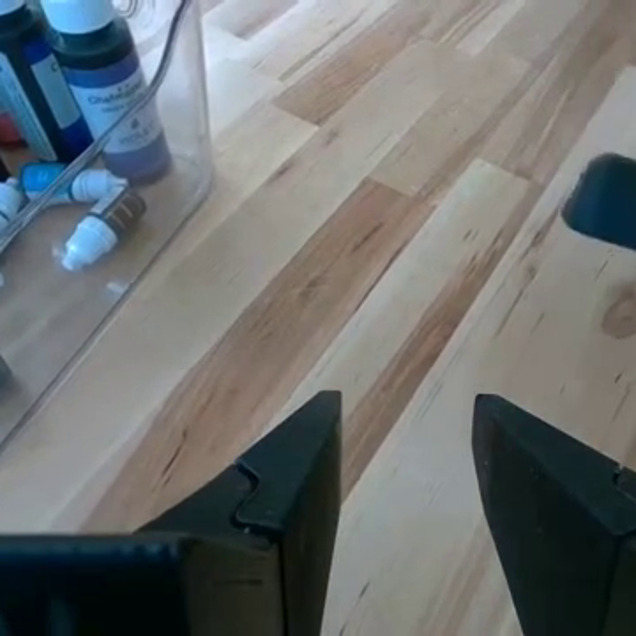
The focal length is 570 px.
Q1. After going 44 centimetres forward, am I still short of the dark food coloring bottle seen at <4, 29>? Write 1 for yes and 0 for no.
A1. 0

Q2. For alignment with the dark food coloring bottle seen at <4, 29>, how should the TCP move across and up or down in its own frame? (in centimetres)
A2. left 17 centimetres, then up 9 centimetres

